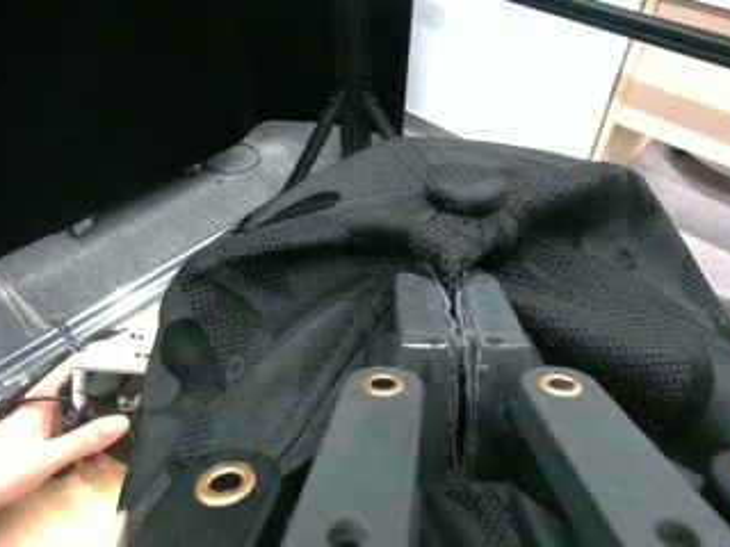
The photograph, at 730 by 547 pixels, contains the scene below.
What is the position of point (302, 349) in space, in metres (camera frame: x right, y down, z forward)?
(-0.014, 0.017, 0.115)

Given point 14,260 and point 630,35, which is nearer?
point 630,35

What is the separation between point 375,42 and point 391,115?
0.244 m

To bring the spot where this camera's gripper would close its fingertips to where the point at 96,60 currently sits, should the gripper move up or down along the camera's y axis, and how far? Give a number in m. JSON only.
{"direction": "up", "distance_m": 0.550}

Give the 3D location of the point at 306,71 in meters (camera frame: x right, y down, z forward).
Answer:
(-0.197, -0.691, 1.711)

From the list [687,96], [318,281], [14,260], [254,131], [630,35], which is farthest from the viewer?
[254,131]

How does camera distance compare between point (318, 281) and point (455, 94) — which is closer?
point (318, 281)

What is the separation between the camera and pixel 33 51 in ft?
3.920

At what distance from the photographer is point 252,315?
0.432ft

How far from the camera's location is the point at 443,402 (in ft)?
0.267

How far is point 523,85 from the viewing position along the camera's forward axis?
4.954ft

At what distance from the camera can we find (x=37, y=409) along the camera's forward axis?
1.346 ft

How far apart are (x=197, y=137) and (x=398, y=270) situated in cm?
168.7

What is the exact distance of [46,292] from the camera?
1.427 meters

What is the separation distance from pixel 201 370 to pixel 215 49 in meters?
1.608

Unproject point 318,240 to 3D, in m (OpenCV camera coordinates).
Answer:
(-0.011, -0.008, 0.120)

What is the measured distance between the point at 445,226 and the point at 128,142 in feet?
5.222

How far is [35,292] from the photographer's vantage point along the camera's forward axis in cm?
142.8

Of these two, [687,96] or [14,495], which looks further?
[687,96]

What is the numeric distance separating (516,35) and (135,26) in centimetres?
105.5

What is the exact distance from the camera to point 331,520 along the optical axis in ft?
0.160

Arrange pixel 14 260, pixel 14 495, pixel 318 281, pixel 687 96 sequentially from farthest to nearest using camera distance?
pixel 14 260, pixel 687 96, pixel 14 495, pixel 318 281

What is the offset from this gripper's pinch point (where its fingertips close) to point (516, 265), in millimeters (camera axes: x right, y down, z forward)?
(21, -8, 9)

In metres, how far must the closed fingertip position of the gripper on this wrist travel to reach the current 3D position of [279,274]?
0.042

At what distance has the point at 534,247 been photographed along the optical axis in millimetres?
123

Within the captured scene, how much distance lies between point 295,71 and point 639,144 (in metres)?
1.238

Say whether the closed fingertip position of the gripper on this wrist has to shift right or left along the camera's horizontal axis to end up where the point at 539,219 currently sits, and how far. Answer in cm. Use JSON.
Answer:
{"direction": "right", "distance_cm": 2.7}
